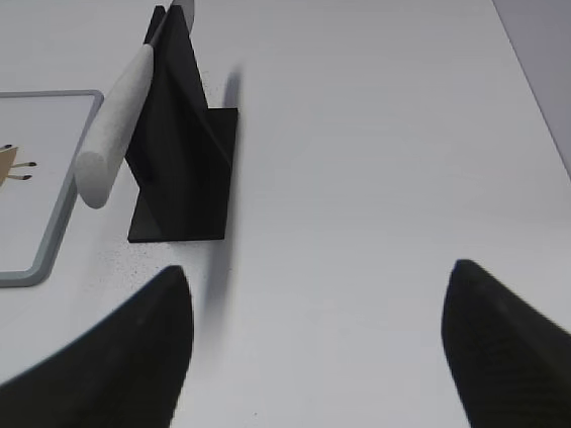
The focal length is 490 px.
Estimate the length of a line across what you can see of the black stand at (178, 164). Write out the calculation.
Actual size: about 16.9 cm
Edges: (170, 240), (192, 49)
Apparent size = sqrt((192 - 170)^2 + (240 - 49)^2) = 192 px
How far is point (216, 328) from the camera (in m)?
0.357
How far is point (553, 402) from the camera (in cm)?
7.3
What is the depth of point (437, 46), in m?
0.553
